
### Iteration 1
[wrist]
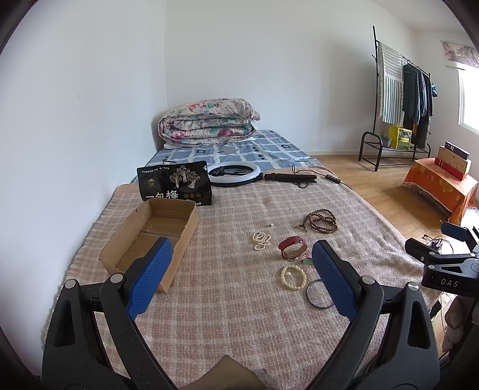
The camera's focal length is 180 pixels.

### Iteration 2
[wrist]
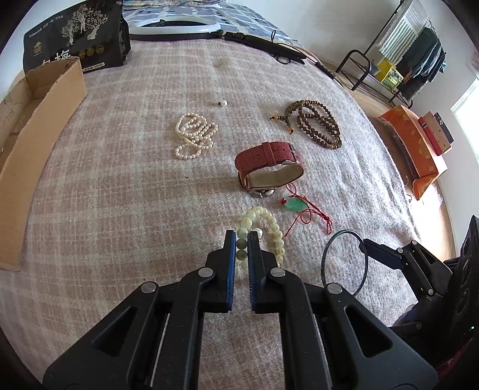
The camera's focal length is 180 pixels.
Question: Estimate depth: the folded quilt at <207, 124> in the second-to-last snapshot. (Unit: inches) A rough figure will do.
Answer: The camera is separated from the folded quilt at <207, 124> in the second-to-last snapshot by 50 inches.

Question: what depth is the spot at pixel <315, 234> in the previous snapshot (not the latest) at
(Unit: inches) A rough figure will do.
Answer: From where the picture was taken, the spot at pixel <315, 234> in the previous snapshot (not the latest) is about 18 inches away.


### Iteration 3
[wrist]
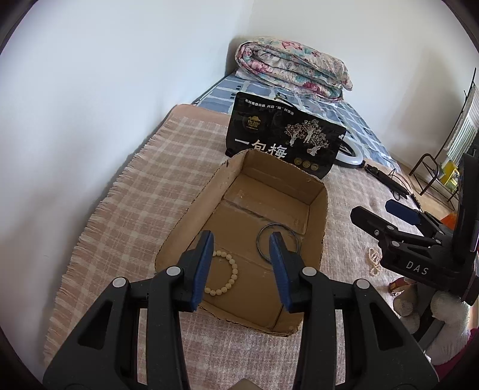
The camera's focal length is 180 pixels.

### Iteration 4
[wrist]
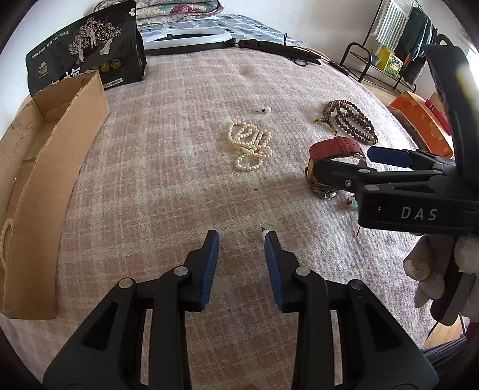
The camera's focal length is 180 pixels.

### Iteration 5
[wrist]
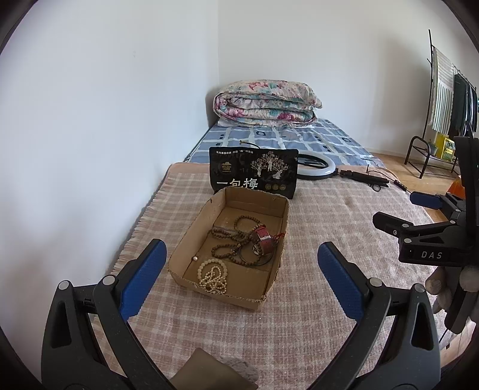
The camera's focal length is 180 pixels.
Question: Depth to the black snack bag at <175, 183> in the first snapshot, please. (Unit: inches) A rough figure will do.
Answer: From where the picture was taken, the black snack bag at <175, 183> in the first snapshot is about 22 inches away.

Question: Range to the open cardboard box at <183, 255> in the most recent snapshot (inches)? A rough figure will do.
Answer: The camera is separated from the open cardboard box at <183, 255> in the most recent snapshot by 13 inches.

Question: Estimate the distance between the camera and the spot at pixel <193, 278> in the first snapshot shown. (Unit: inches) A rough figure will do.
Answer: The z-distance from the camera to the spot at pixel <193, 278> in the first snapshot shown is 14 inches.

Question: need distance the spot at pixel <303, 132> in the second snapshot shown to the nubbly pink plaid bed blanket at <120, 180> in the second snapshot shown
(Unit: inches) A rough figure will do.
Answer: The distance of the spot at pixel <303, 132> in the second snapshot shown from the nubbly pink plaid bed blanket at <120, 180> in the second snapshot shown is about 9 inches.

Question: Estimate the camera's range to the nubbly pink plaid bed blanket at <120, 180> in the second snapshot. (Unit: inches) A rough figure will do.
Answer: From where the picture was taken, the nubbly pink plaid bed blanket at <120, 180> in the second snapshot is about 6 inches away.

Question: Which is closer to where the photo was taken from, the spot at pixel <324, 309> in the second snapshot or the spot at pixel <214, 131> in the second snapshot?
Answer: Measured from the camera, the closer of the spot at pixel <324, 309> in the second snapshot and the spot at pixel <214, 131> in the second snapshot is the spot at pixel <324, 309> in the second snapshot.

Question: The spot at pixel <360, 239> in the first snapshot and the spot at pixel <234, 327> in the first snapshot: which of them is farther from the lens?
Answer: Of the spot at pixel <360, 239> in the first snapshot and the spot at pixel <234, 327> in the first snapshot, the one farther from the camera is the spot at pixel <360, 239> in the first snapshot.

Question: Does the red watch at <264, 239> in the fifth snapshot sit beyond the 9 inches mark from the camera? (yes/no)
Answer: Yes.

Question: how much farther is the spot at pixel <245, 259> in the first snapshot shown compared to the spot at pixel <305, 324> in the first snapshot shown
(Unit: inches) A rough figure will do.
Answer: The spot at pixel <245, 259> in the first snapshot shown is more remote from the camera than the spot at pixel <305, 324> in the first snapshot shown by 6 inches.

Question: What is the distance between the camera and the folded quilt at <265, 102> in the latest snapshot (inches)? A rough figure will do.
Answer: The range from the camera to the folded quilt at <265, 102> in the latest snapshot is 45 inches.

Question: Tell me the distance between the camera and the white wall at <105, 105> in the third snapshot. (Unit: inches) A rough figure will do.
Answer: From the lens, the white wall at <105, 105> in the third snapshot is about 9 inches away.

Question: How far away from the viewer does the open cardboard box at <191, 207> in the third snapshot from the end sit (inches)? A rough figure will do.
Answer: Relative to the camera, the open cardboard box at <191, 207> in the third snapshot from the end sits at a depth of 9 inches.

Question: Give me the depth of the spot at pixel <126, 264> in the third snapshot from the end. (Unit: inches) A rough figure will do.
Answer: The distance between the lens and the spot at pixel <126, 264> in the third snapshot from the end is 8 inches.

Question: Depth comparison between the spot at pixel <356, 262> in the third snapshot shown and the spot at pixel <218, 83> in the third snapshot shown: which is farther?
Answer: Looking at the spot at pixel <356, 262> in the third snapshot shown and the spot at pixel <218, 83> in the third snapshot shown, the one further back is the spot at pixel <218, 83> in the third snapshot shown.

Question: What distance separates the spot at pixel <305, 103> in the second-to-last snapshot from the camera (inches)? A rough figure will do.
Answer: The estimated depth of the spot at pixel <305, 103> in the second-to-last snapshot from the camera is 9 inches.

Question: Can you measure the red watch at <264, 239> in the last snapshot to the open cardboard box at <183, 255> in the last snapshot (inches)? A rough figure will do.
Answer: As the crow flies, the red watch at <264, 239> in the last snapshot to the open cardboard box at <183, 255> in the last snapshot is 6 inches.

